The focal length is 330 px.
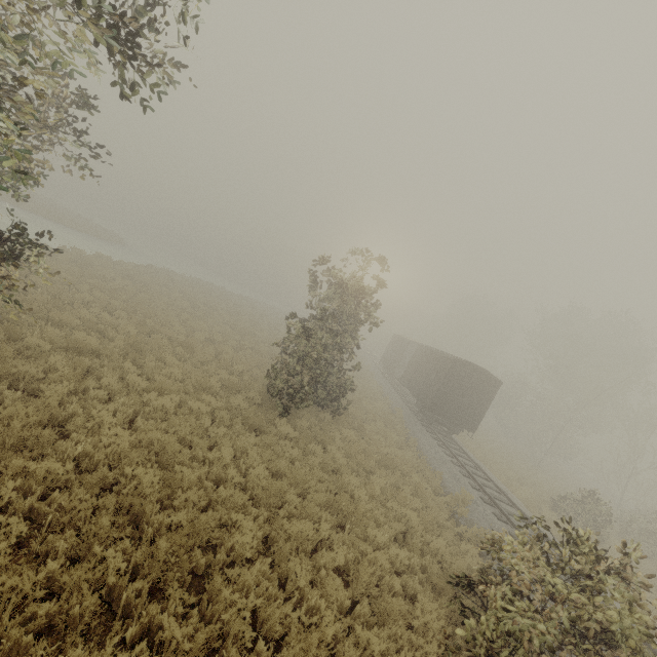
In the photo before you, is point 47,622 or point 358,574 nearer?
point 47,622

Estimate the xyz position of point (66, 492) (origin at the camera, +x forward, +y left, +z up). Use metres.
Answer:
(5.44, 4.34, -2.71)

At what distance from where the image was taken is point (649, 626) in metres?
4.61

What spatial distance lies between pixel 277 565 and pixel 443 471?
10713mm

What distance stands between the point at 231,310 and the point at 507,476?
2469 cm

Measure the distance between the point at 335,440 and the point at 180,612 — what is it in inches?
347

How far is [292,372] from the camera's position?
12.2 meters

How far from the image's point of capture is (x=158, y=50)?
5121 mm

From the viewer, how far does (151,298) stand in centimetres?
1962

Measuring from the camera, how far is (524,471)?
2422 cm

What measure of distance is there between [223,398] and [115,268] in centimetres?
1746

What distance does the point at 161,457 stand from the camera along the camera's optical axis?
279 inches

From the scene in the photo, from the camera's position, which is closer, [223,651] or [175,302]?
[223,651]

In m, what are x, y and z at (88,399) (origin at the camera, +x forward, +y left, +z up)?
(7.84, 5.72, -1.70)

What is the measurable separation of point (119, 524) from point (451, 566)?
768 centimetres

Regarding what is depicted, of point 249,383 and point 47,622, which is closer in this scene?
point 47,622

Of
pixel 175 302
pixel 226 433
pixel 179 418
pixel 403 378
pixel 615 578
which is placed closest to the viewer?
pixel 615 578

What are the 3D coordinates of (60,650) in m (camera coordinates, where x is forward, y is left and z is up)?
(3.68, 3.01, -3.61)

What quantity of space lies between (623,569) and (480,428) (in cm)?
3197

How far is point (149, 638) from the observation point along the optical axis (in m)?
4.14

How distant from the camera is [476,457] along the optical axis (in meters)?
21.1

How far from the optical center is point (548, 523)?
1490 centimetres

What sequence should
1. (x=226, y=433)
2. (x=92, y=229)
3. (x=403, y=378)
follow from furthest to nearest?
1. (x=92, y=229)
2. (x=403, y=378)
3. (x=226, y=433)
